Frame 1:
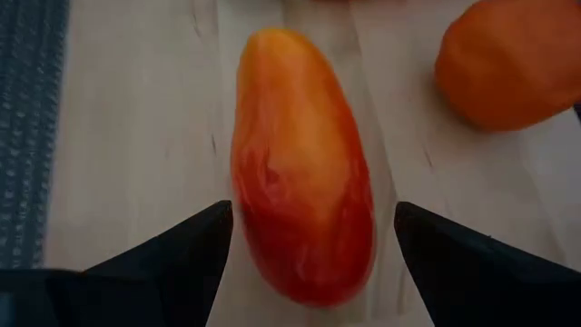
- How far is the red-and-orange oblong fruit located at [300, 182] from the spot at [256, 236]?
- ~2.6 cm
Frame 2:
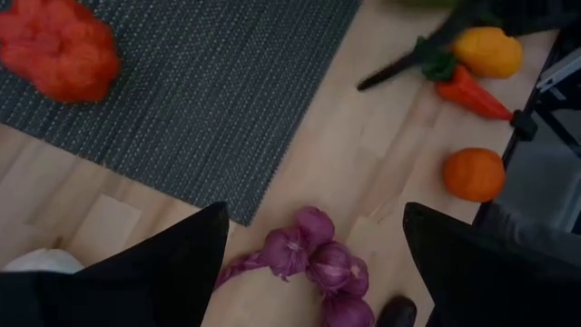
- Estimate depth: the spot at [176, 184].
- ~30.2 cm
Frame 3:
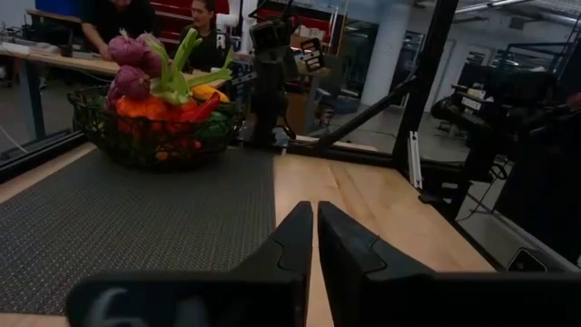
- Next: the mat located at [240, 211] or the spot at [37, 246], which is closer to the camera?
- the spot at [37, 246]
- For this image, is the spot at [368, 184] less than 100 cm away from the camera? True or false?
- true
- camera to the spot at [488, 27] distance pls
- ~468.1 cm
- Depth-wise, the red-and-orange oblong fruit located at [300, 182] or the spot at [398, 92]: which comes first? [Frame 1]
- the red-and-orange oblong fruit located at [300, 182]
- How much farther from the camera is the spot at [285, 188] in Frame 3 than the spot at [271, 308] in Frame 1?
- 42.4 cm
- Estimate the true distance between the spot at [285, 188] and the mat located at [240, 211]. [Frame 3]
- ~12.7 cm
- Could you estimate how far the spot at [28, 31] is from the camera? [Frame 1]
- ~16.6 cm
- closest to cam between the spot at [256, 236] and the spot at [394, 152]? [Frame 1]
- the spot at [256, 236]
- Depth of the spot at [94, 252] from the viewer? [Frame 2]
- ~28.2 cm
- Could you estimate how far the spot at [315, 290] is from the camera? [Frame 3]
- ~33.3 cm
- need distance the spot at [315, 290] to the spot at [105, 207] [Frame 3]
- ~30.5 cm
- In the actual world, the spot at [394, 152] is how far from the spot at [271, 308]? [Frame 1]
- ~10.9 cm
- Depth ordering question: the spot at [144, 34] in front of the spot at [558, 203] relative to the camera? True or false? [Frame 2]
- true
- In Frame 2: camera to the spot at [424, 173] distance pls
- ~41.4 cm
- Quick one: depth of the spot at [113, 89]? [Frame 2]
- ~27.6 cm
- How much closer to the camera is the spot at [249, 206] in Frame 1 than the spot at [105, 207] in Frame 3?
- 29.8 cm
